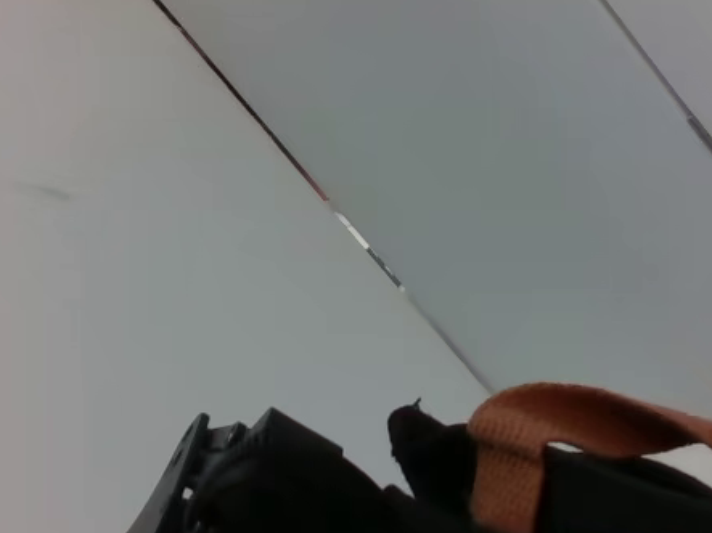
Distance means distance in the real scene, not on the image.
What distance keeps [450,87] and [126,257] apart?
30.2 centimetres

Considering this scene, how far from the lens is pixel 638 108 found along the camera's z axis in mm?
515

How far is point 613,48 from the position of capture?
19.77 inches

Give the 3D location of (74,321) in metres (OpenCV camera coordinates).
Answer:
(-0.214, 0.042, 0.751)

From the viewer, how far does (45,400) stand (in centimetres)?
73.9

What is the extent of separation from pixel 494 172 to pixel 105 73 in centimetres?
32.8

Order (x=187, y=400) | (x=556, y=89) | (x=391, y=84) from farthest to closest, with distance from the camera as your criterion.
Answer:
(x=187, y=400)
(x=391, y=84)
(x=556, y=89)

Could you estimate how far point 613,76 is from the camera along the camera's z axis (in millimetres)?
514

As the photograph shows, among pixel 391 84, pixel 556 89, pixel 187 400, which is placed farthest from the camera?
pixel 187 400

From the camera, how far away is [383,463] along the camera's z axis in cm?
81.8

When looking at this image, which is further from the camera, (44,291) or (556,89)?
(44,291)

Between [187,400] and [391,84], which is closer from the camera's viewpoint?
[391,84]

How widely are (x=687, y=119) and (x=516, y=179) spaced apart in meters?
0.148

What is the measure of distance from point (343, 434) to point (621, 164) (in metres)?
0.363

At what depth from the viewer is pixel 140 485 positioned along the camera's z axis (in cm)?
75.4

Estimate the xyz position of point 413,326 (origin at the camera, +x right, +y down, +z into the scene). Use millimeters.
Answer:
(50, 52, 839)

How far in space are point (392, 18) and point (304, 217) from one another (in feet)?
0.803

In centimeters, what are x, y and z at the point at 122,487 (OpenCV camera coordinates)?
(-17.8, 16.9, 75.0)

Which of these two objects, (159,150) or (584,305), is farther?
(159,150)

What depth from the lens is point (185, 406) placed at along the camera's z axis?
771 millimetres

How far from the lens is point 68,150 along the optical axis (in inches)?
29.94

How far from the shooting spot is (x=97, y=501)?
743 mm

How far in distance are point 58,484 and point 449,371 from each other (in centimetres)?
33.0
